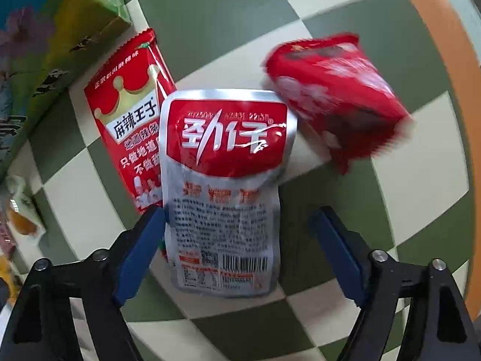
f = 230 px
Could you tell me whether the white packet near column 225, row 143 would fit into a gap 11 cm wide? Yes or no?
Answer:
yes
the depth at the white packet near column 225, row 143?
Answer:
Roughly 10.4 cm from the viewpoint.
